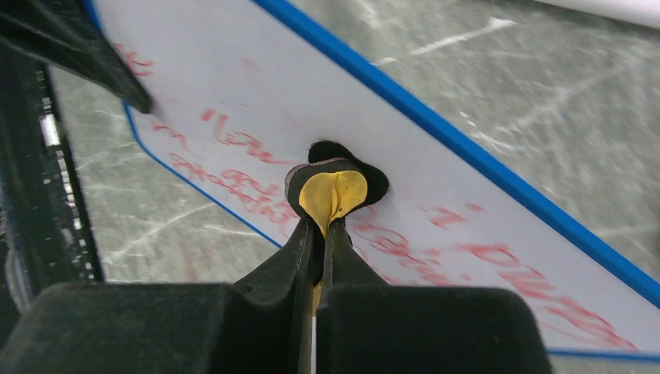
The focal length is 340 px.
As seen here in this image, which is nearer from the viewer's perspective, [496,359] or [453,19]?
[496,359]

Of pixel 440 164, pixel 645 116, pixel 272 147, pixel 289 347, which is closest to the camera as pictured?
pixel 289 347

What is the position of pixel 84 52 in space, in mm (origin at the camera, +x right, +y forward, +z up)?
(-134, 177, 70)

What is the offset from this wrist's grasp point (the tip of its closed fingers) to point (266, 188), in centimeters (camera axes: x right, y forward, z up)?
(-3.7, 5.6, 1.7)

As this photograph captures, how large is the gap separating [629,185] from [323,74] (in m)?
0.32

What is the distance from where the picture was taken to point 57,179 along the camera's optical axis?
317 mm

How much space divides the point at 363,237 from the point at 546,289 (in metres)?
0.09

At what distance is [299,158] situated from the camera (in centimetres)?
16.8

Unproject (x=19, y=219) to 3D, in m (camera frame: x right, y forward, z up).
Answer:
(-0.298, 0.313, -0.032)

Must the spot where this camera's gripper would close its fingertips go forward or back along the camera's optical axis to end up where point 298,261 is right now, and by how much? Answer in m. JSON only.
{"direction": "back", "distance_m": 0.055}

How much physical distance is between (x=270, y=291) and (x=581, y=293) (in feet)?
0.46

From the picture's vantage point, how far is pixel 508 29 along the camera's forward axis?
31.0cm

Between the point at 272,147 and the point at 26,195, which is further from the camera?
the point at 26,195

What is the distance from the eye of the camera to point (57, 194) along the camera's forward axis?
316mm

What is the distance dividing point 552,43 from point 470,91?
0.09m

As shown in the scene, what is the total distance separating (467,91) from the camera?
1.013 ft

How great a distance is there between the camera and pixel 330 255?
0.10 metres

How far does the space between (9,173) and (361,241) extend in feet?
1.14

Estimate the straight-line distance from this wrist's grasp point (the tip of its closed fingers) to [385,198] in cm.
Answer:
3.2

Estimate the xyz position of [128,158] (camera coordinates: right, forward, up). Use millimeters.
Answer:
(-196, 317, 25)

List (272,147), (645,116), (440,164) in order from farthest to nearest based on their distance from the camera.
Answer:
(645,116) > (272,147) > (440,164)

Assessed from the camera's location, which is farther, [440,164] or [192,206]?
[192,206]

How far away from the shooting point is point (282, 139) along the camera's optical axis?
164mm

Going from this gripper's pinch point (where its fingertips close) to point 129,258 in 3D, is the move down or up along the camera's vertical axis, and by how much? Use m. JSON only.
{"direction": "down", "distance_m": 0.049}

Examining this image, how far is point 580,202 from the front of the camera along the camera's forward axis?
0.989 ft

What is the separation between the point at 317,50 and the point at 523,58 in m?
0.27

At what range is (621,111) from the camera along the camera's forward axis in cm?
30.3
